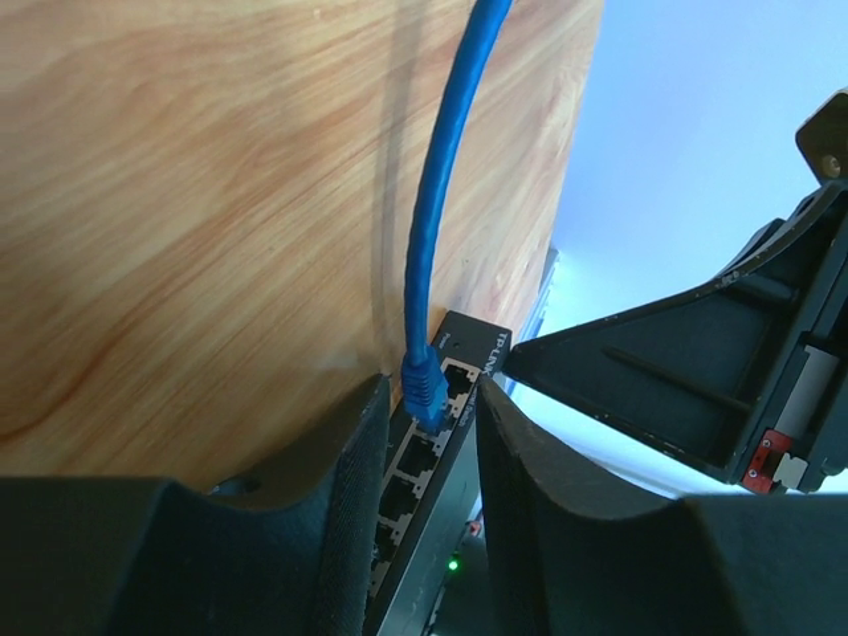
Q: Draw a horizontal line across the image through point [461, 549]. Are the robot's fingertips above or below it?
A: Above.
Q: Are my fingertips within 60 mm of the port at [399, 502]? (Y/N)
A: Y.
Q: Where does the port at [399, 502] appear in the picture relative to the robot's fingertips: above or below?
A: Below.
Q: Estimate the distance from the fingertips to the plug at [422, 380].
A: 0.7 cm.
